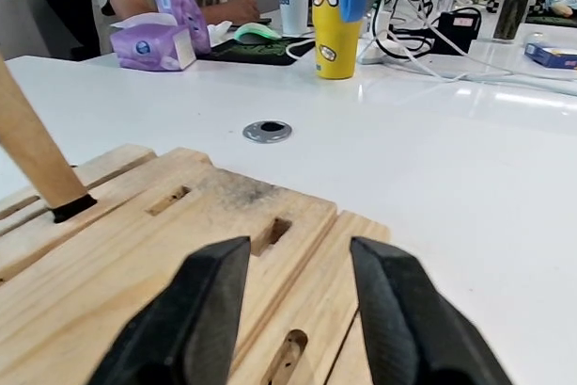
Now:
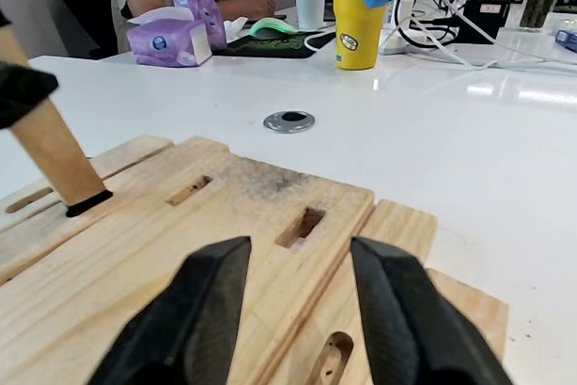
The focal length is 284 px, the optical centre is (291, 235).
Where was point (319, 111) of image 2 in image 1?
[297, 121]
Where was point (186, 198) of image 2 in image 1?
[165, 207]
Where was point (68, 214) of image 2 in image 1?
[55, 220]
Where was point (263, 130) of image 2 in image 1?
[242, 139]
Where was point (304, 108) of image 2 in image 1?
[282, 118]
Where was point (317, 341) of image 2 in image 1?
[277, 337]
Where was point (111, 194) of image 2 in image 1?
[95, 201]
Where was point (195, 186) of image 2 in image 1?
[175, 196]
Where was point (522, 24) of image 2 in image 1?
[495, 36]
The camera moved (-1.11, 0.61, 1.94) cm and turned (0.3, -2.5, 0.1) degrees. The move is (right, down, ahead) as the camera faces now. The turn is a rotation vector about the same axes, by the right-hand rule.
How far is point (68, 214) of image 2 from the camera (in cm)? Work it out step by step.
Same point in image 1: (55, 220)
Lens distortion: small
With the camera's turn undone = (55, 220) rotated by (-0.3, 2.5, -0.1) degrees = (75, 222)
Shift in y = 222 - 214 = 8 px, too small to triangulate
Depth by eye ≈ 17.9 cm
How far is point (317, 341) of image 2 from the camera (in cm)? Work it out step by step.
Same point in image 1: (277, 337)
Lens distortion: small
With the camera's turn undone = (277, 337) rotated by (-0.3, 2.5, -0.1) degrees = (290, 339)
Shift in x = 290 - 317 = -27 px
Pixels from centre = 290 - 291 = -1 px
Depth = (focal length * move right - pixels from centre * move ahead) / shift = (284 * (-1.11) - (-1) * 1.94) / (-27) = (-315.24 - (-1.94)) / (-27) = -313.3 / (-27) = 11.6 cm
